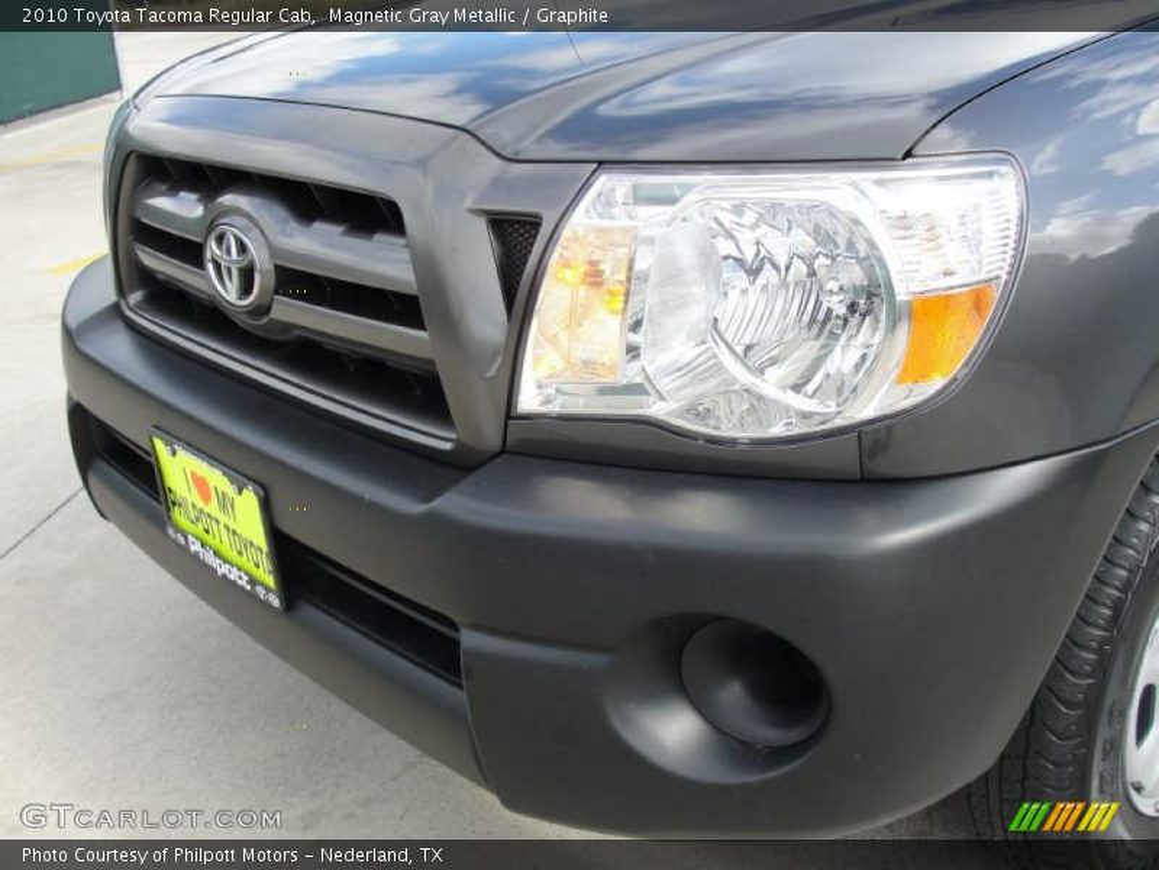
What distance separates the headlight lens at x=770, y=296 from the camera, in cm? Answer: Approximately 173.5 cm.
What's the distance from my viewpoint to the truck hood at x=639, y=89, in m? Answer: The depth is 1.872 m.
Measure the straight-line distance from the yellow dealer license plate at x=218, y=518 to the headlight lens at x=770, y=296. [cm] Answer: I get 80.2 cm.
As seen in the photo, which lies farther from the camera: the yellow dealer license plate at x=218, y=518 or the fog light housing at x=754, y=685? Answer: the yellow dealer license plate
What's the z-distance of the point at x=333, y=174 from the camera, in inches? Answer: The depth is 76.2 in.
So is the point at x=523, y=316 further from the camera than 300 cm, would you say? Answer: No.
